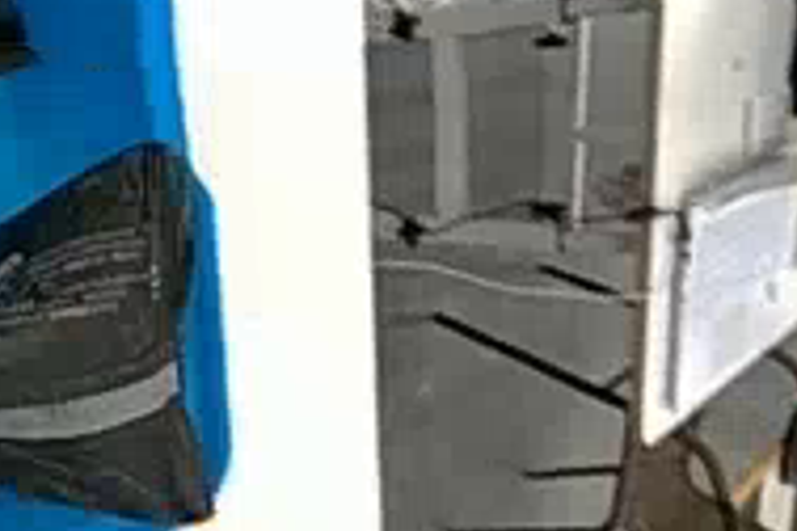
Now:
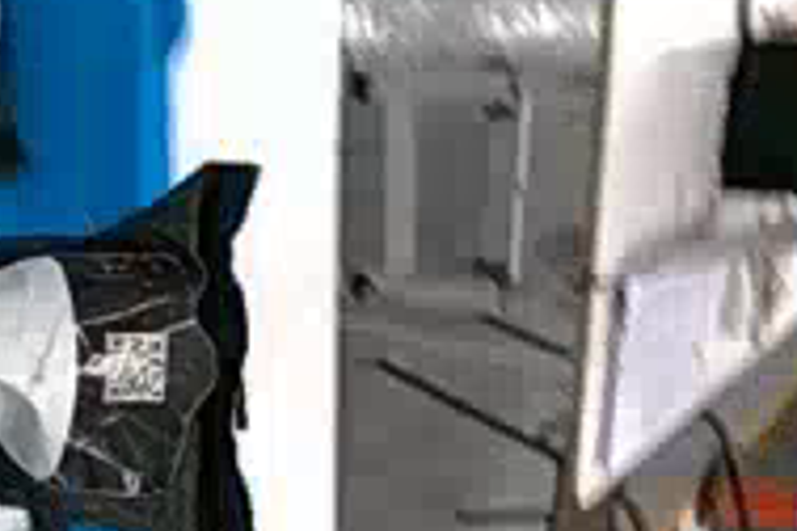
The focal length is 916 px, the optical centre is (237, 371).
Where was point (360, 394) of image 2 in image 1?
[416, 348]
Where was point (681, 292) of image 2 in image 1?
[750, 220]
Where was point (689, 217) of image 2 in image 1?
[757, 143]
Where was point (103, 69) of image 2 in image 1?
out of view
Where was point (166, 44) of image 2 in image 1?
out of view
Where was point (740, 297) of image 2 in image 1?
out of view
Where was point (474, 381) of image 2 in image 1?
[538, 335]
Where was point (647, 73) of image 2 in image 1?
out of view
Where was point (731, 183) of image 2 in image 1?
out of view
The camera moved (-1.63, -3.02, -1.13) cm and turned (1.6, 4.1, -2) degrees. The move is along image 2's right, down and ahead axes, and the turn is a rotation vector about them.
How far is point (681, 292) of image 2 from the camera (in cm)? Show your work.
Same point in image 1: (750, 220)
Lens distortion: small
With the camera's turn undone = (750, 220) rotated by (-1.6, -4.1, 2) degrees = (670, 267)
Parallax in y = 267 - 292 = -25 px
Pixels from centre = 267 - 371 = -104 px
Depth = (focal length · move down - pixels from centre · move ahead) / parallax = (916 · (-3.02) - (-104) · (-1.13)) / (-25) = (-2766.32 - 117.52) / (-25) = -2883.84 / (-25) = 115.4 cm
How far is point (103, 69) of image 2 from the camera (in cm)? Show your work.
Same point in image 1: out of view, so can't triangulate
Depth ≈ 29.7 cm
